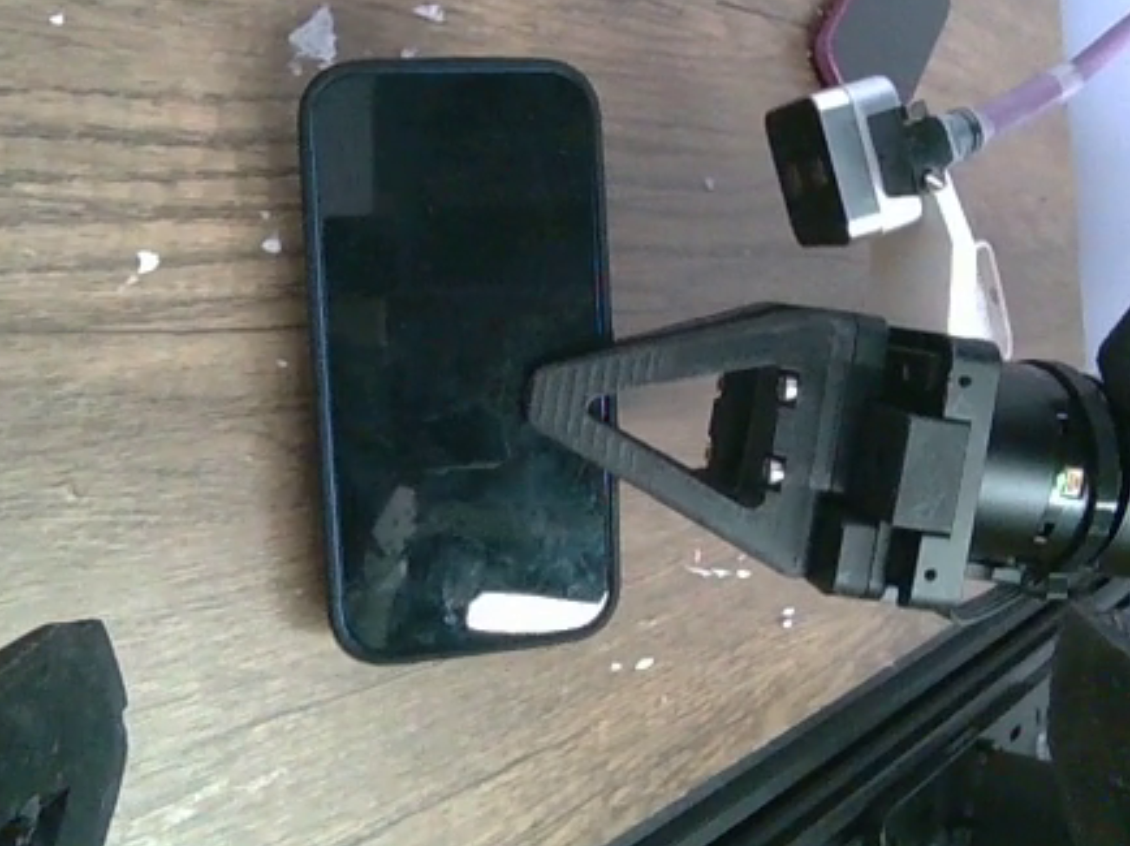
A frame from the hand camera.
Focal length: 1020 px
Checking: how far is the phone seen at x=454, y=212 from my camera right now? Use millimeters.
Roughly 262 millimeters.
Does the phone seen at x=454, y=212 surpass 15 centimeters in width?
No.
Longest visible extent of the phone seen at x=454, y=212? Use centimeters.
Looks like 15.3 centimeters.
